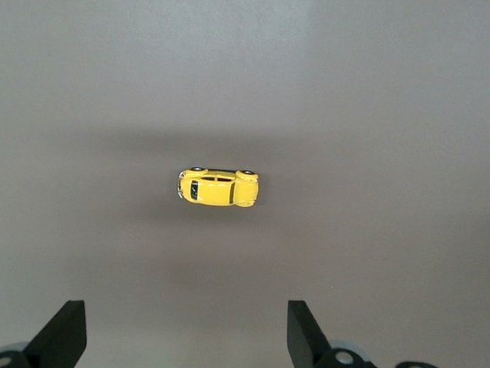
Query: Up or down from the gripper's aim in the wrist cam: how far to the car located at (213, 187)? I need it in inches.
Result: up: 1.0 inches
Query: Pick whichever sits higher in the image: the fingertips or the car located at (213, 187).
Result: the car located at (213, 187)
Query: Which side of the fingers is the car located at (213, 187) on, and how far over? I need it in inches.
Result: right: 0.6 inches
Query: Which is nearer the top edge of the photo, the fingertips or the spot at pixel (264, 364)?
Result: the fingertips
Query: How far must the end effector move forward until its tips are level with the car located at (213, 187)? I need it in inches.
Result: 11.2 inches
